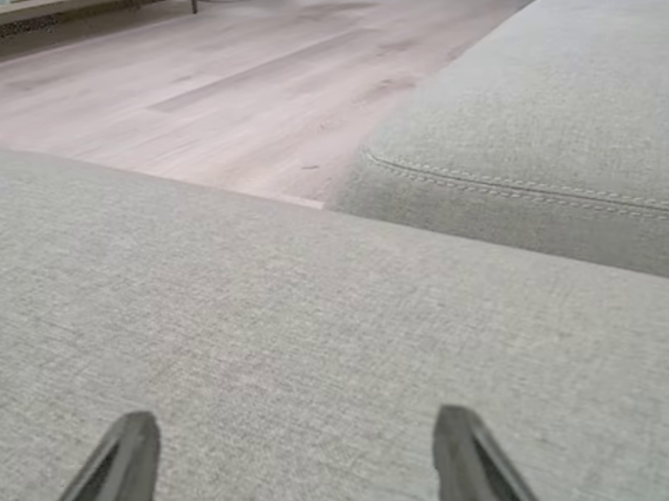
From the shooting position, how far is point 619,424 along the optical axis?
0.160 meters

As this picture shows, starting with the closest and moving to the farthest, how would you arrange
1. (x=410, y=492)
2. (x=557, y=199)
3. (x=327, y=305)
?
(x=410, y=492)
(x=327, y=305)
(x=557, y=199)

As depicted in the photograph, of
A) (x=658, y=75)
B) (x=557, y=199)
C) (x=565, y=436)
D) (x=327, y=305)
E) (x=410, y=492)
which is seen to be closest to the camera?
(x=410, y=492)

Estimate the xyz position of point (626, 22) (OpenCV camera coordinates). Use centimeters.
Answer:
(26.4, -20.3, 68.3)

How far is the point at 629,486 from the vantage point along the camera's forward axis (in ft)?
0.459

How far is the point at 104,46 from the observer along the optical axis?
2457 mm

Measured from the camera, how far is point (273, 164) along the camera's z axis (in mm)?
1439

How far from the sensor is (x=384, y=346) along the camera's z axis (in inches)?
7.39

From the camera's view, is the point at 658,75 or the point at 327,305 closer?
the point at 327,305

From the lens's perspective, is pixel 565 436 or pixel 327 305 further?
pixel 327 305

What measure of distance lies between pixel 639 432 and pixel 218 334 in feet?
0.359

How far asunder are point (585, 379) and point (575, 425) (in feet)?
0.070

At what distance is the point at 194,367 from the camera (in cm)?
17.3

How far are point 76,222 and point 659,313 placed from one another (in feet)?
0.685

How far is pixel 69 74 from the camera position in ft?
6.902

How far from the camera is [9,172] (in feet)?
1.060

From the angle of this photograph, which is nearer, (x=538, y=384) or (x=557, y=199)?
(x=538, y=384)

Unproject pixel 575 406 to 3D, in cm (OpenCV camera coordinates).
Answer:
(5.9, 3.8, 16.6)

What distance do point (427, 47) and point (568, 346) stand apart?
2.315 m

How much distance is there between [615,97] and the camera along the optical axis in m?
0.483

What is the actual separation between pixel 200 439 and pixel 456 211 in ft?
1.039

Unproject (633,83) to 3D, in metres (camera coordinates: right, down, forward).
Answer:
(0.202, -0.110, 0.504)

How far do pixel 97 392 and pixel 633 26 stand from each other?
0.646 m
